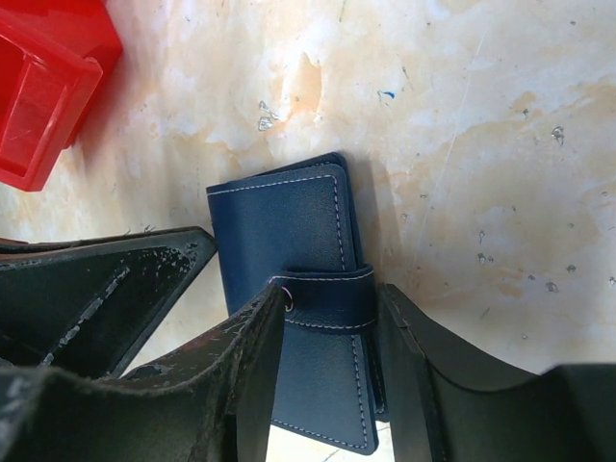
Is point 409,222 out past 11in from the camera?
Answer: no
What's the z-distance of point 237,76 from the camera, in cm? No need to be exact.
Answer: 18cm, roughly.
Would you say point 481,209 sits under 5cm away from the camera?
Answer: no
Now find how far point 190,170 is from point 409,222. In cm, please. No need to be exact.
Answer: That's roughly 12cm.
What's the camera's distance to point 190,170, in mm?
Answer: It's roughly 213mm from the lens.
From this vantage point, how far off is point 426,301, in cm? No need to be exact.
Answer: Maybe 14cm.
